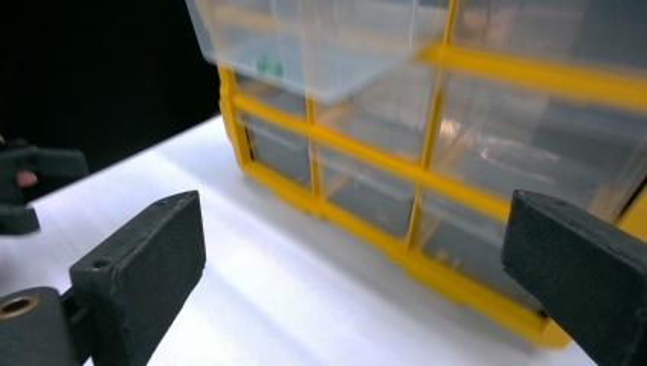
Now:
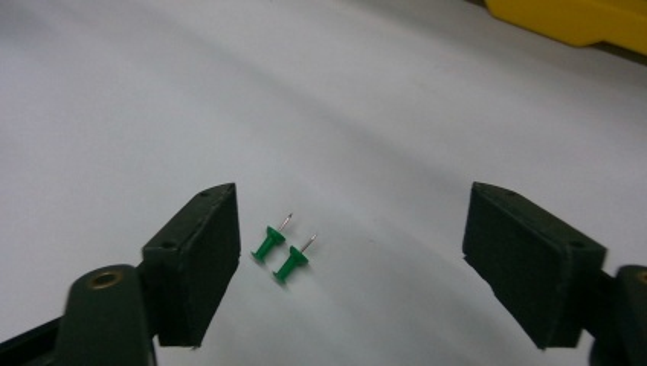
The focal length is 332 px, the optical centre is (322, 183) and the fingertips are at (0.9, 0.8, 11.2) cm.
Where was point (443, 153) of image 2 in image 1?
out of view
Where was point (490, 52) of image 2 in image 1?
[406, 305]
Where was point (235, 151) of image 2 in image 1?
out of view
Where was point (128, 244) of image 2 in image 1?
out of view
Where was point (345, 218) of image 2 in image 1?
out of view
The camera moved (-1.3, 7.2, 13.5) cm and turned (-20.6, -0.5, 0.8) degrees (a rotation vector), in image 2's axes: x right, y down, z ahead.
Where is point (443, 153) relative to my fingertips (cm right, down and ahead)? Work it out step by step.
In image 1: out of view, so can't triangulate
Depth by eye ≈ 14.8 cm
Right of the camera = (x - centre x) * depth / focal length = (443 - 322) * 14.8 / 332 = 5.4 cm
Down from the camera = (y - centre y) * depth / focal length = (153 - 183) * 14.8 / 332 = -1.3 cm
From the fingertips = (right, down, depth) - fingertips = (5.4, -1.3, 14.8) - (0.9, 0.8, 11.2) = (4.5, -2.1, 3.6) cm
If I closed now, would that point be between the fingertips? no
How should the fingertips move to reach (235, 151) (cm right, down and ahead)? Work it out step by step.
In image 1: out of view, so can't triangulate
Depth by eye ≈ 15.6 cm
Right of the camera = (x - centre x) * depth / focal length = (235 - 322) * 15.6 / 332 = -4.1 cm
Down from the camera = (y - centre y) * depth / focal length = (151 - 183) * 15.6 / 332 = -1.5 cm
From the fingertips = (right, down, depth) - fingertips = (-4.1, -1.5, 15.6) - (0.9, 0.8, 11.2) = (-5.0, -2.3, 4.4) cm
If I closed now, would that point be between the fingertips? no
